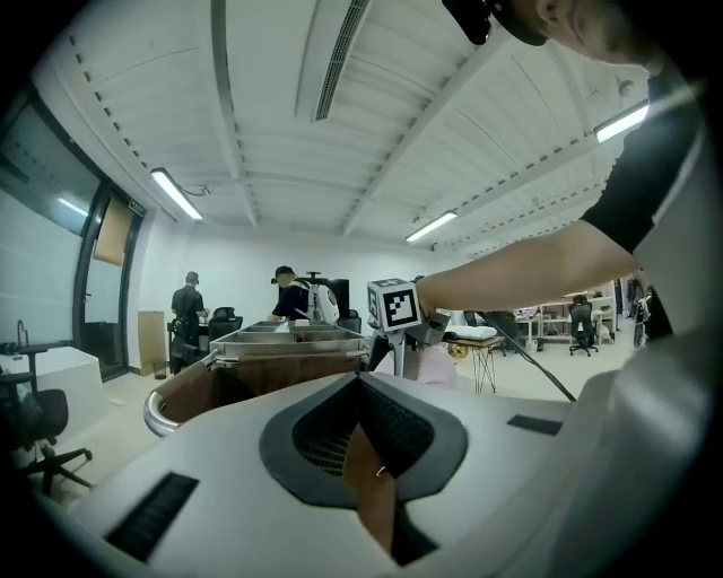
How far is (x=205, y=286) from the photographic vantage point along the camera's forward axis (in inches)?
99.45

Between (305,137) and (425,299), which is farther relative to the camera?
(305,137)

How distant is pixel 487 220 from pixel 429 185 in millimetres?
2094

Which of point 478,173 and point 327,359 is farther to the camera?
point 478,173

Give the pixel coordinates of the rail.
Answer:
(159, 410)

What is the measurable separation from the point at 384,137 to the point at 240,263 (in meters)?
3.121

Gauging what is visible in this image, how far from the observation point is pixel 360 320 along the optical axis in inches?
141.27

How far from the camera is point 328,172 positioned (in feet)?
6.705

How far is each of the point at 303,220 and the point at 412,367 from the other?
11.976 ft

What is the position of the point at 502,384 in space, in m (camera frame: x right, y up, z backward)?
(2.253, -1.550, -2.023)

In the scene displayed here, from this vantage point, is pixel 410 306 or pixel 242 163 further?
pixel 242 163

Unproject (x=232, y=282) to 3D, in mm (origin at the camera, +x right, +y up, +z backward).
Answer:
(-2394, 81, -2757)

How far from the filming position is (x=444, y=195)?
2589 millimetres

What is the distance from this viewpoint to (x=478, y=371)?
2621 mm

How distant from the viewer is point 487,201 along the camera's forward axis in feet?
7.881

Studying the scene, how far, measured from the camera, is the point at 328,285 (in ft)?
10.084

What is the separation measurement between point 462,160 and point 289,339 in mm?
2722

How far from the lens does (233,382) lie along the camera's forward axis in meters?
0.333
